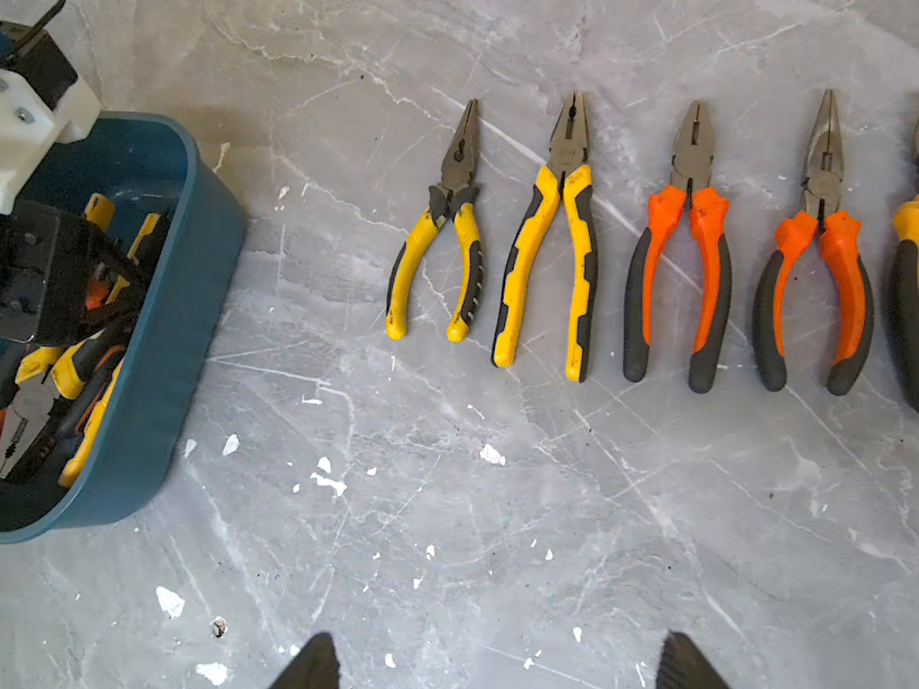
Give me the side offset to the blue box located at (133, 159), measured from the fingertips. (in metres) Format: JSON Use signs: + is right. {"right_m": -0.257}
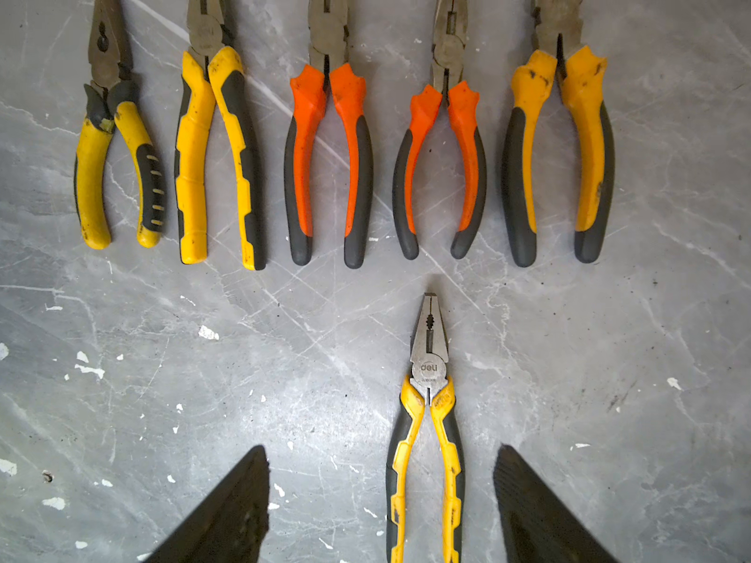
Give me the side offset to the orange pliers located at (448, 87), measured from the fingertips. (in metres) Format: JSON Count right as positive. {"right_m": 0.040}
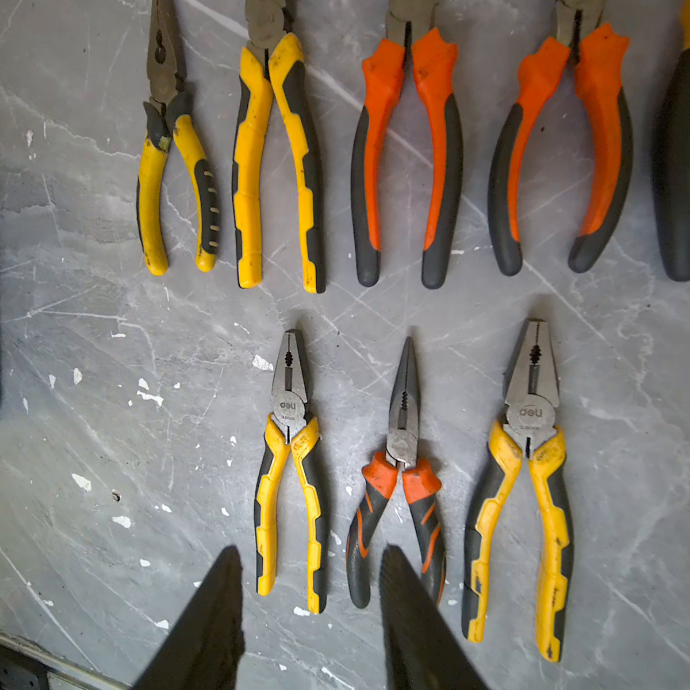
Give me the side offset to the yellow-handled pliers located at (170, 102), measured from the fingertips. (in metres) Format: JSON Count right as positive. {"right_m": -0.081}
